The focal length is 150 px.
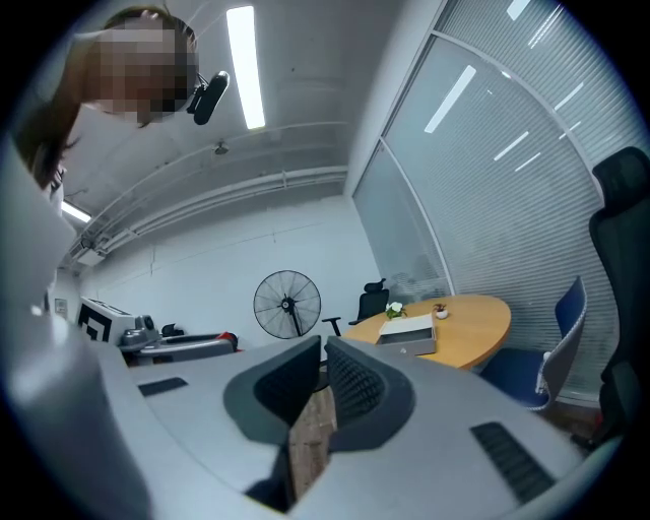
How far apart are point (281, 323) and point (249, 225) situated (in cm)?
163.2

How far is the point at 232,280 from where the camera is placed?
208.7 centimetres

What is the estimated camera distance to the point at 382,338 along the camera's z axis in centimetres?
65.3

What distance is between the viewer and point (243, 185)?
1847 millimetres

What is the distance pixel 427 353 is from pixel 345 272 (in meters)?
1.793

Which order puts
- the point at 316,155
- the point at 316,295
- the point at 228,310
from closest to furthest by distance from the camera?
the point at 316,295, the point at 228,310, the point at 316,155

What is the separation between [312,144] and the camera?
2171 millimetres

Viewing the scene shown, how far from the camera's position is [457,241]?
90.8cm

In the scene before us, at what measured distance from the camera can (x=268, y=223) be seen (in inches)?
92.54

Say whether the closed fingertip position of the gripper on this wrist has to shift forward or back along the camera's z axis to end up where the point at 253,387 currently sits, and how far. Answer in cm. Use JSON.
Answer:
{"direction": "back", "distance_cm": 5.7}

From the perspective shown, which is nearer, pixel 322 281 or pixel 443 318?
pixel 443 318

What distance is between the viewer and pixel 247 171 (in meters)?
2.284

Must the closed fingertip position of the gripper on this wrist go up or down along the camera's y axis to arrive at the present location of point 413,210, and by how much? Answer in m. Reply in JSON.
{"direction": "up", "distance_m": 0.512}

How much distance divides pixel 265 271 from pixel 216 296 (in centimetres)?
87.8

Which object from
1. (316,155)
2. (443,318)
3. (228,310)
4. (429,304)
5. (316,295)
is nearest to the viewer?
(443,318)

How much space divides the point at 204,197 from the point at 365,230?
2.397m

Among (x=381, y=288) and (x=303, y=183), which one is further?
(x=303, y=183)

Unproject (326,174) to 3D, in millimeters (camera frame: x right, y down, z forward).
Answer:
(-27, -1364, 2210)

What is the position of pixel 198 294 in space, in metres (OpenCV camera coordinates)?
(-2.060, 0.525, 1.974)

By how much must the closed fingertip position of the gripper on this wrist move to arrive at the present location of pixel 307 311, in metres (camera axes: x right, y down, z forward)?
(-0.239, 0.536, 1.623)

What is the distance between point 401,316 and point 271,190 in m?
2.304

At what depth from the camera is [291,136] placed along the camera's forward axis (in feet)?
6.904

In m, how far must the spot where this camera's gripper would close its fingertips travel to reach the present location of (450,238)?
1.279

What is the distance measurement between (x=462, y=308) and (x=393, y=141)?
4.952 ft

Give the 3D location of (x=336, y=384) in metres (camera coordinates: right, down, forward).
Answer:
(0.005, 0.077, 0.080)

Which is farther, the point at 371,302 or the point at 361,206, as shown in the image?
the point at 361,206

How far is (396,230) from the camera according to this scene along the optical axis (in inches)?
61.57
